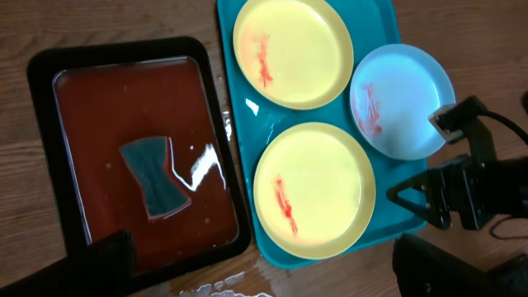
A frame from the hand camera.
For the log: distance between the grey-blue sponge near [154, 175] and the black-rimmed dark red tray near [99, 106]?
roughly 107 mm

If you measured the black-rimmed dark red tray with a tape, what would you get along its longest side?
roughly 289 mm

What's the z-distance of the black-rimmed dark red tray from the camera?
roughly 318 mm

